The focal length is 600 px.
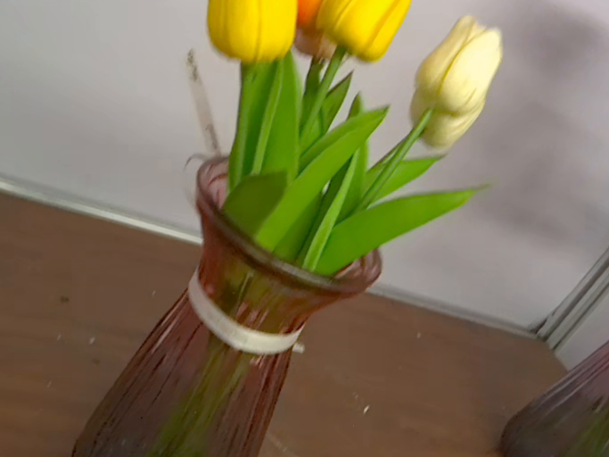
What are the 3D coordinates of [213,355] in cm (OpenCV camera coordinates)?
(-4.4, 5.7, 29.2)

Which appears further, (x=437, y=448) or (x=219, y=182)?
(x=437, y=448)

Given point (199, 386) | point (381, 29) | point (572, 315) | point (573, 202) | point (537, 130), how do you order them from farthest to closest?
point (572, 315), point (573, 202), point (537, 130), point (199, 386), point (381, 29)

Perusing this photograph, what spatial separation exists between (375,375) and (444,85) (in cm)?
36.9

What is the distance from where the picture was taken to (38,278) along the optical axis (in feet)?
1.566

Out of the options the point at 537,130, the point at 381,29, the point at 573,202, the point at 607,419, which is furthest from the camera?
the point at 573,202

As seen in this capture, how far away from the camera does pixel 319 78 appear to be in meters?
0.286

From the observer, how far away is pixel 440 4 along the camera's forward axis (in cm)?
61.4

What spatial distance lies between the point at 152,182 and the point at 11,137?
143 mm

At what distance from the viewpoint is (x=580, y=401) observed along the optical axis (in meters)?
0.575

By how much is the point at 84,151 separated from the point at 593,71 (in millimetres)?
587

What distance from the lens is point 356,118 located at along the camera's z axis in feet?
0.939

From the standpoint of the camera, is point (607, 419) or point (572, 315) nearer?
point (607, 419)

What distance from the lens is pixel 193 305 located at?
29.3 centimetres

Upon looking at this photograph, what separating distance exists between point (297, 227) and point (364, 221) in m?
0.031

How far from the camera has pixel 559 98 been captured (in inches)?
28.45

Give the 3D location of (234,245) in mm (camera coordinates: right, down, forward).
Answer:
(-30, 7, 256)

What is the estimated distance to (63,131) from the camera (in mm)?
586

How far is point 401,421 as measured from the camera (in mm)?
569

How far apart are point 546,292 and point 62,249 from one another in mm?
703

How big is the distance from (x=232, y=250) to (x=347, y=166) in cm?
6.6

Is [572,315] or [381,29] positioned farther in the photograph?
[572,315]

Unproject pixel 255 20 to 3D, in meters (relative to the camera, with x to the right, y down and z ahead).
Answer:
(-0.018, -0.071, 0.216)
